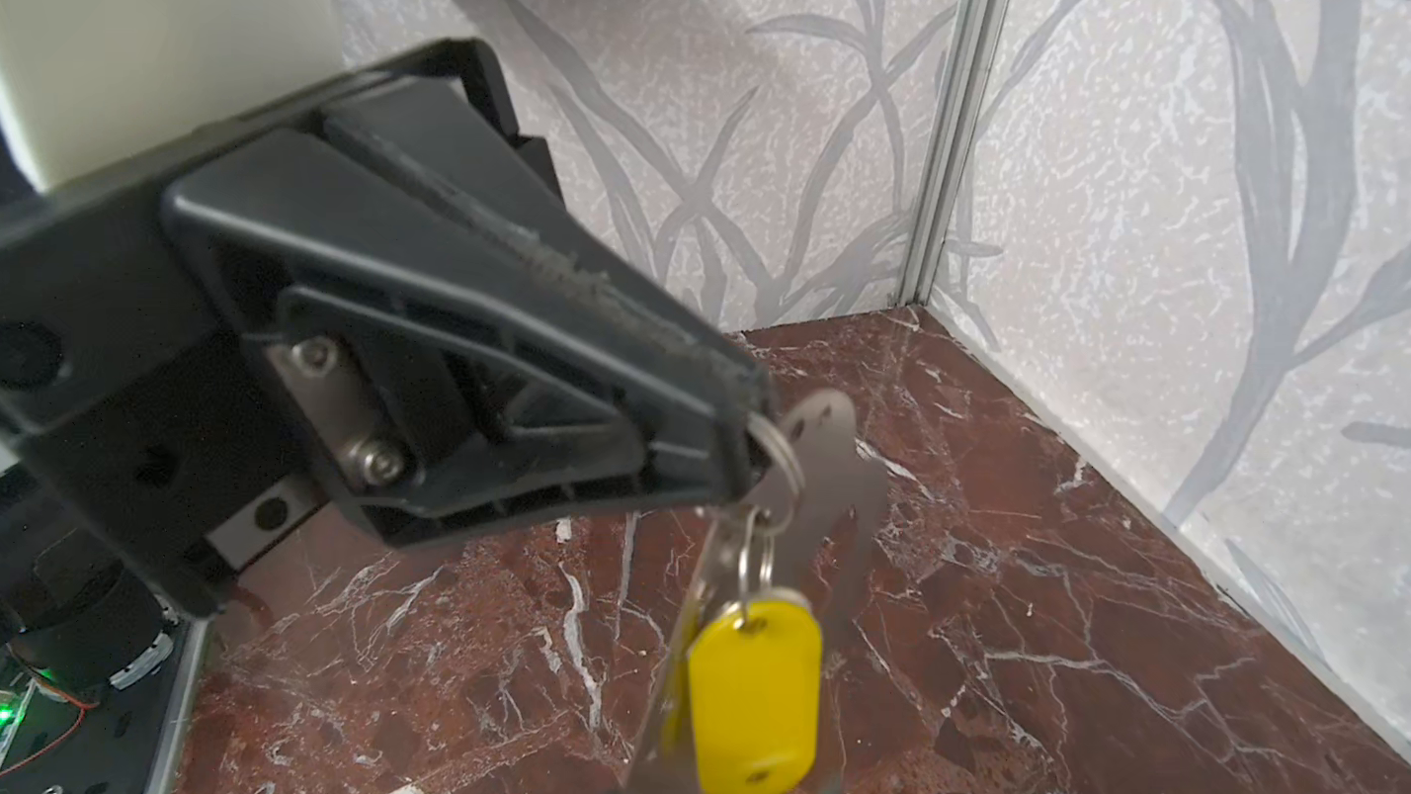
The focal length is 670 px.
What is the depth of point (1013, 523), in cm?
55.0
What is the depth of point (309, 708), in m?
0.409
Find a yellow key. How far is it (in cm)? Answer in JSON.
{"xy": [753, 665], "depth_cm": 10.3}
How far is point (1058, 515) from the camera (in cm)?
56.0
